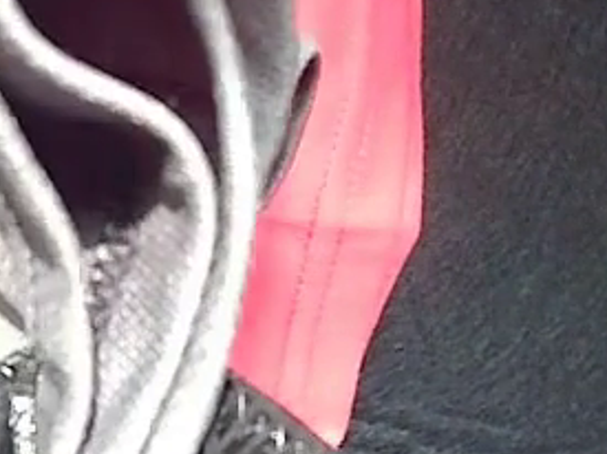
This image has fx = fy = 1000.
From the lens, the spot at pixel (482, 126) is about 26 centimeters away.
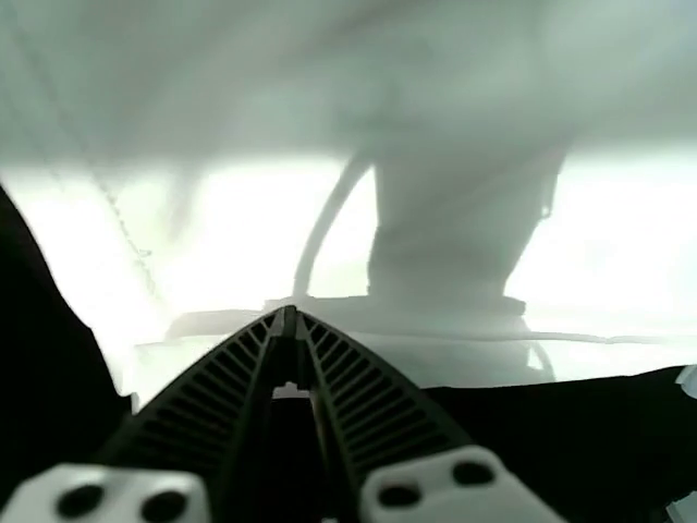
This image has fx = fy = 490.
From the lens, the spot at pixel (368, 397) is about 11 centimeters away.
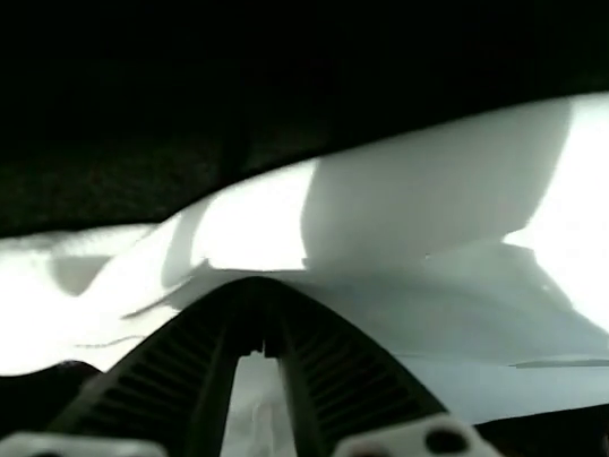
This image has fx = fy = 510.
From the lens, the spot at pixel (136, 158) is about 10 centimeters away.
